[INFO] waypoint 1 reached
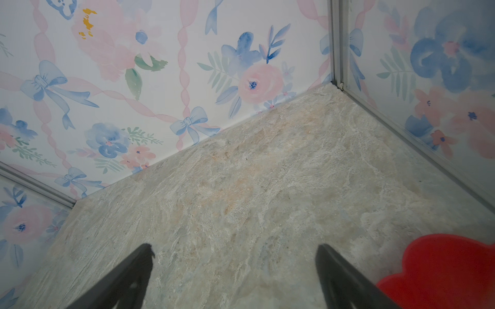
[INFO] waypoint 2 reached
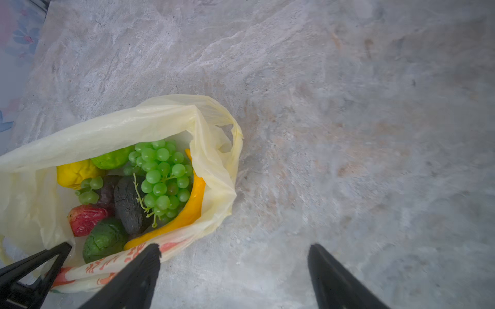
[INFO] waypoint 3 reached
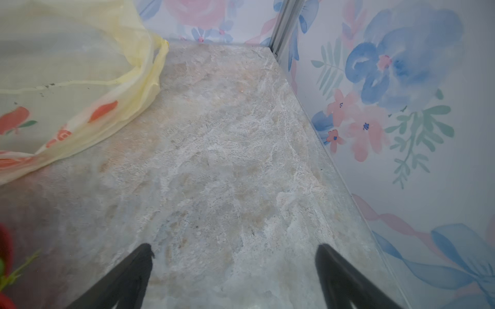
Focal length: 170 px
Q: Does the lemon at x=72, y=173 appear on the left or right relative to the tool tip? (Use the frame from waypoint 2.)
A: That's left.
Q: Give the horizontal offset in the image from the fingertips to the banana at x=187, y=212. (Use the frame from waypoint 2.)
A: That's 0.071 metres left.
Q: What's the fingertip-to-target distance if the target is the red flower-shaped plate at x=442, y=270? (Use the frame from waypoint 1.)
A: That's about 0.280 metres.
